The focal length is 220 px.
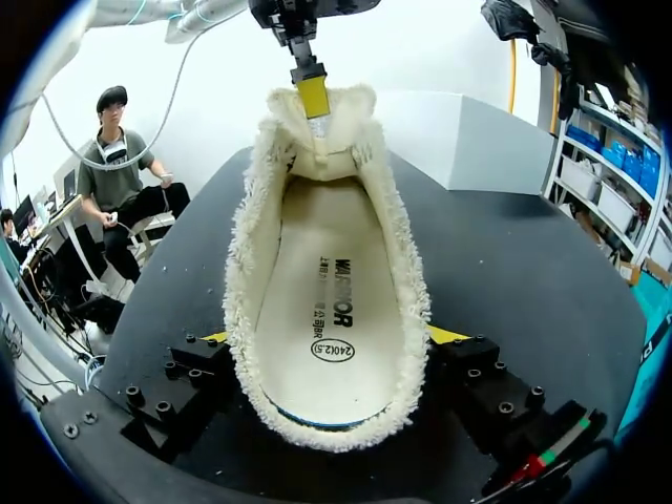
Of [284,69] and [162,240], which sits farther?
[284,69]

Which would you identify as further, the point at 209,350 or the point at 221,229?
the point at 221,229

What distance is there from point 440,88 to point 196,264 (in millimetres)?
1673

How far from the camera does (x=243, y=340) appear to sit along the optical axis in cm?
6.8

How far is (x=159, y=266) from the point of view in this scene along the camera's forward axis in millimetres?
160

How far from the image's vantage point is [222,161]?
132.8 centimetres

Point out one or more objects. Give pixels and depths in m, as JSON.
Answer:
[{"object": "shoe", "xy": [326, 294], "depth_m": 0.105}, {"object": "insole", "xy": [328, 315], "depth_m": 0.096}]

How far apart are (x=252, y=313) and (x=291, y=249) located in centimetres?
5.0

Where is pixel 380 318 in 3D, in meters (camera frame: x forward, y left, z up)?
(0.094, -0.019, -0.031)

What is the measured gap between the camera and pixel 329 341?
86 millimetres

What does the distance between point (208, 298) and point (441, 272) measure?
0.173 metres

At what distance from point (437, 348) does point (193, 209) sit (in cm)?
30.2

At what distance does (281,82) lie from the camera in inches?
42.05

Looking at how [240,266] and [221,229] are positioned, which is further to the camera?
[221,229]

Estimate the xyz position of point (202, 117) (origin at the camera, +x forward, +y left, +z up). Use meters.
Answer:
(1.096, 0.923, 0.901)

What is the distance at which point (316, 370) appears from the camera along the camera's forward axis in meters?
0.076

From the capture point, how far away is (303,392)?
6.9 centimetres

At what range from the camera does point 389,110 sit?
405 millimetres
